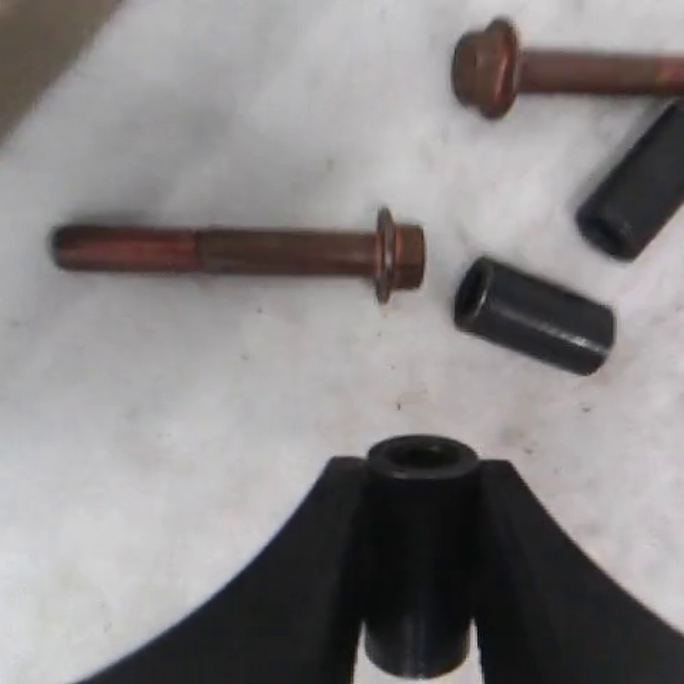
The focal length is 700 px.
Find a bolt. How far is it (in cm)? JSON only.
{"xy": [391, 255], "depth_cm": 13.6}
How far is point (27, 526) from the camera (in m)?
0.14
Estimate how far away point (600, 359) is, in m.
0.15
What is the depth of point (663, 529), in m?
0.17
